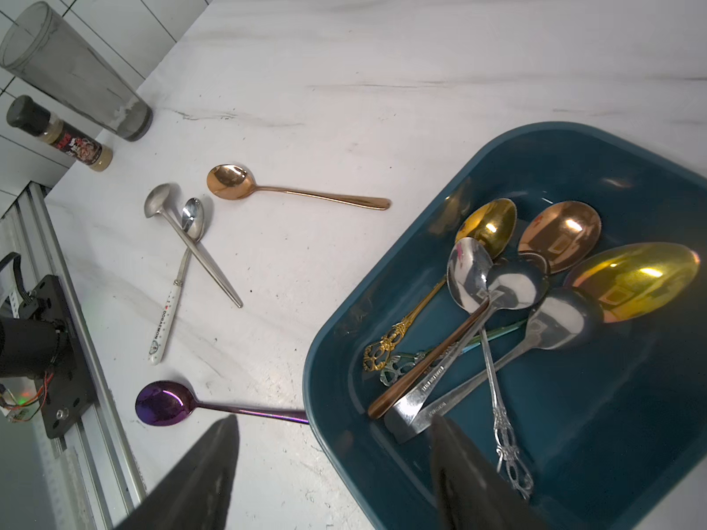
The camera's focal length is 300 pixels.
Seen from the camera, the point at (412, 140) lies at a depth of 29.1 centimetres.
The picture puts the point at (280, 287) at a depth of 29.1 centimetres.
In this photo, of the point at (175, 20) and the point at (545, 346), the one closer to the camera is the point at (545, 346).
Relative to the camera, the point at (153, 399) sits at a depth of 26.8 centimetres.
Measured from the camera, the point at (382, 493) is 18.5 centimetres away.
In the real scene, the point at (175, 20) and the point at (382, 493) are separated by 66.4 centimetres, point to point.
